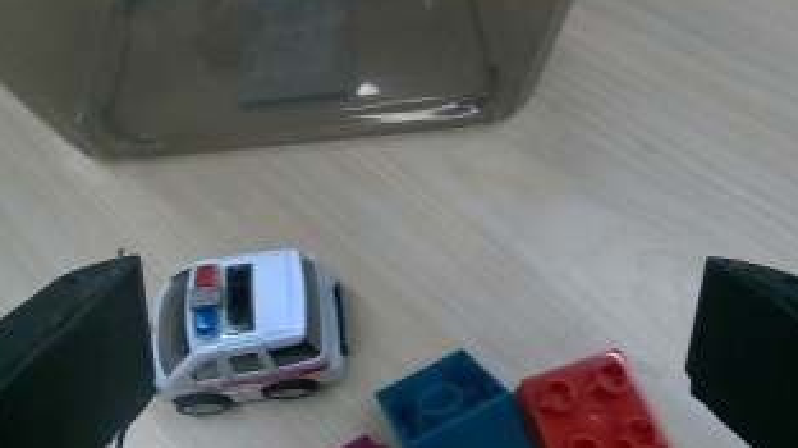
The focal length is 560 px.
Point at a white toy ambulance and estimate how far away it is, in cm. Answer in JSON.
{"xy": [249, 318], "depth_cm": 15.5}
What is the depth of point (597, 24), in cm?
25.1
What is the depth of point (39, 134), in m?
0.241
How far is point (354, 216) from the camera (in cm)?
21.2
